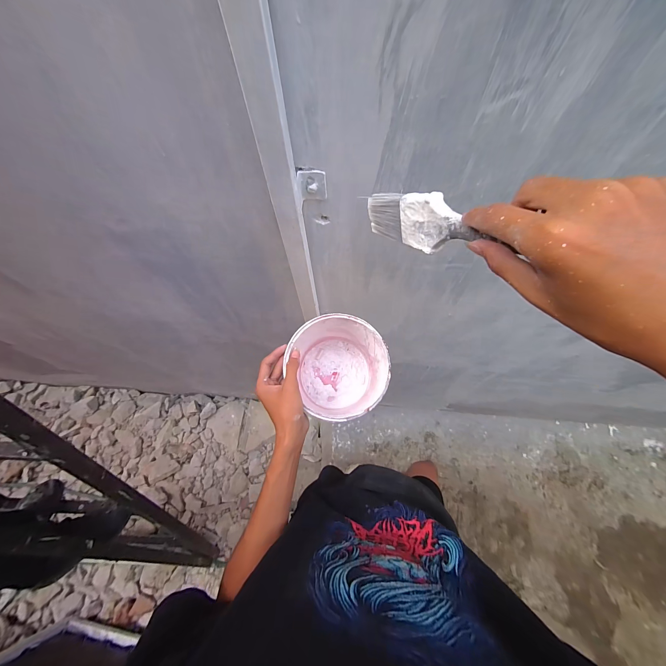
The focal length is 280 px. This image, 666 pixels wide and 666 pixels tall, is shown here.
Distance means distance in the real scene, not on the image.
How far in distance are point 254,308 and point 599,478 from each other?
1.822m

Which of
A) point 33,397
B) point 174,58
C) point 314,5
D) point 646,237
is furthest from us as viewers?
point 33,397

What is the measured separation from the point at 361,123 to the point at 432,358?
71.8 cm

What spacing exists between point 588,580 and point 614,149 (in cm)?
179.6

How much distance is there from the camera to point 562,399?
144.7 cm

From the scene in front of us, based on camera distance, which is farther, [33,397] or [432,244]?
[33,397]

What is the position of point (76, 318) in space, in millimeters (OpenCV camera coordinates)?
(-736, -41, 804)

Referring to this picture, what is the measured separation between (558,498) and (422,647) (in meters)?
1.661

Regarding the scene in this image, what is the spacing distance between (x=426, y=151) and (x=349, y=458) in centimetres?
134.8

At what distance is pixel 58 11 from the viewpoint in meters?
0.236

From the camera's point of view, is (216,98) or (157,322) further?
(157,322)

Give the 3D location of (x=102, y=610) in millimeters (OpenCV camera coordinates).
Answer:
(-978, 1176, 1190)

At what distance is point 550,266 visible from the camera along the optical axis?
0.474 ft

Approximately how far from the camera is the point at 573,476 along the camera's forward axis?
4.594 feet

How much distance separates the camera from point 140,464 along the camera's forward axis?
1.454m

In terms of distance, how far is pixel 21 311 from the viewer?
793 mm

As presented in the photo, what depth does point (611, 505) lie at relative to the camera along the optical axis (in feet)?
4.377

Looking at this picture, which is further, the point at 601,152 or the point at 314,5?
the point at 601,152

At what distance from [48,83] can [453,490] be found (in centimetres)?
173.7

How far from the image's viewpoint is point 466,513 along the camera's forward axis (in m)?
1.335

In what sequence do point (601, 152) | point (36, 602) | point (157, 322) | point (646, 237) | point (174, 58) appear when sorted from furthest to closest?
1. point (36, 602)
2. point (157, 322)
3. point (601, 152)
4. point (174, 58)
5. point (646, 237)

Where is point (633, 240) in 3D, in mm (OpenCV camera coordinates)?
(136, -42, 127)

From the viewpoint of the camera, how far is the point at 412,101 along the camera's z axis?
0.275m
